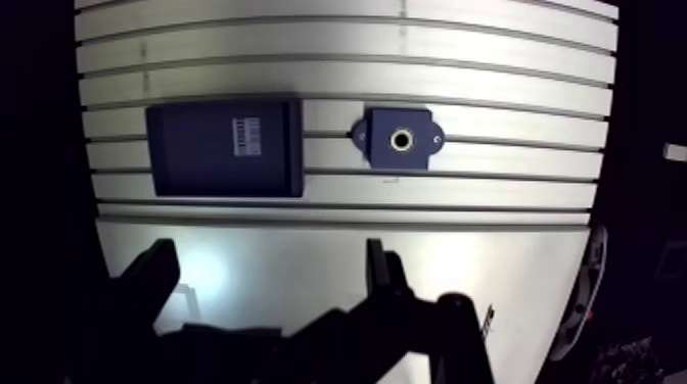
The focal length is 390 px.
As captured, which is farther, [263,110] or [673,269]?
[673,269]

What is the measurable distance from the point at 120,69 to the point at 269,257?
1.157 ft

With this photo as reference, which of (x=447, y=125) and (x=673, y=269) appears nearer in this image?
(x=447, y=125)

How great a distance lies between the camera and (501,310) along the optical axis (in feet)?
1.95

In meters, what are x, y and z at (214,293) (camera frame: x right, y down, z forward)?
(-0.198, 0.144, 0.586)

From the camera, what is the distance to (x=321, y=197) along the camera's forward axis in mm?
535

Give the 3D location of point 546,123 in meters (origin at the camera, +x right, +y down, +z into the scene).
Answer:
(0.290, -0.112, 0.487)

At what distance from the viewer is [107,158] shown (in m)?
0.52

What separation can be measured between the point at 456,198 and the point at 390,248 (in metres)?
0.12

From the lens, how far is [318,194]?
21.04 inches

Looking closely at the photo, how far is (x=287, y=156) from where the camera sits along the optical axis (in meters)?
0.51

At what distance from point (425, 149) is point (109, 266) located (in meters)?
0.53

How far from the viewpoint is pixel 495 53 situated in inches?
17.91

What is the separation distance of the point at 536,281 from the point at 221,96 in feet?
1.81

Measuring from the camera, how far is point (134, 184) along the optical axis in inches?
20.90

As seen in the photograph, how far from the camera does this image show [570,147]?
503mm

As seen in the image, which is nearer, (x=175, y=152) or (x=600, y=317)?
(x=175, y=152)

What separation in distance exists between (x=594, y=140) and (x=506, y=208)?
0.18 m

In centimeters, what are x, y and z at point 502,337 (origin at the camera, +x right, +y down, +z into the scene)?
(28.6, 23.7, 61.6)

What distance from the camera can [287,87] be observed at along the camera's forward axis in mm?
479

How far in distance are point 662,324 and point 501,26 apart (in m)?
2.62
